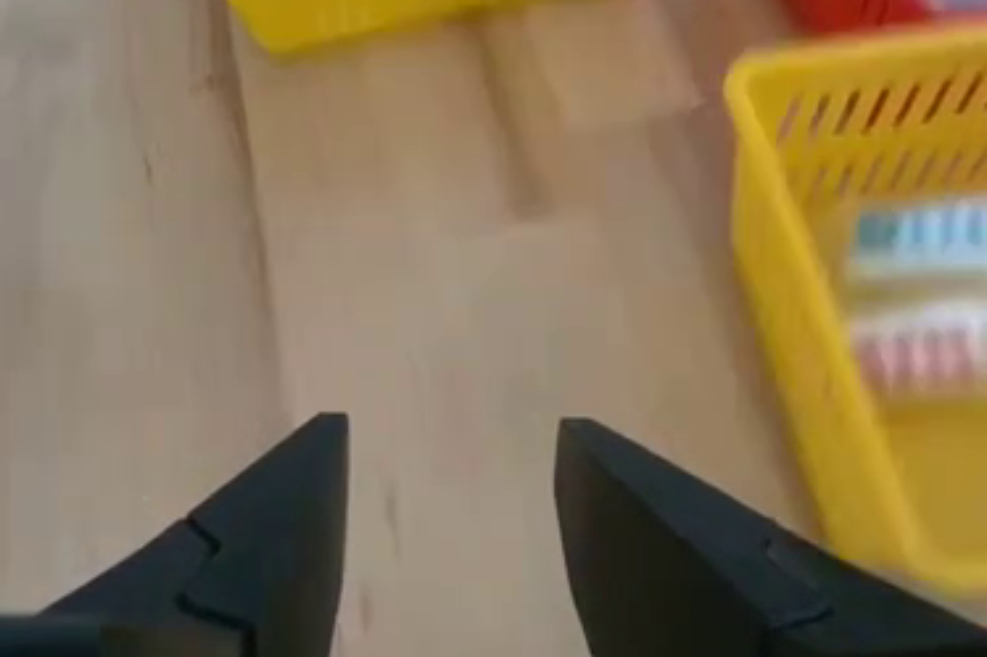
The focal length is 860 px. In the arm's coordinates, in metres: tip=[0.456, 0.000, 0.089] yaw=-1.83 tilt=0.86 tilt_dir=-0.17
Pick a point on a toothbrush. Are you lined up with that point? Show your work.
Toothbrush: pixel (927, 349)
Going straight down, the gripper lands at: (475, 586)
Gap right in the picture ≈ 0.104 m
Gap up in the picture ≈ 0.046 m
Picture right, in the arm's axes = (cos(yaw), sin(yaw)) = (cos(-1.83), sin(-1.83)) = (-0.256, -0.967)
Picture up, in the arm's axes = (-sin(yaw), cos(yaw)) = (0.967, -0.256)
Move = gap right · picture right + gap up · picture up = 0.104 · (-0.256, -0.967) + 0.046 · (0.967, -0.256) = (0.018, -0.112) m
Target = tip + move = (0.456, 0.000) + (0.018, -0.112) = (0.474, -0.112) m
Distance to move = √(0.018² + (-0.112)²) = 0.113 m
Lined up (within 0.02 m)? 0.113 ≥ 0.02, so no
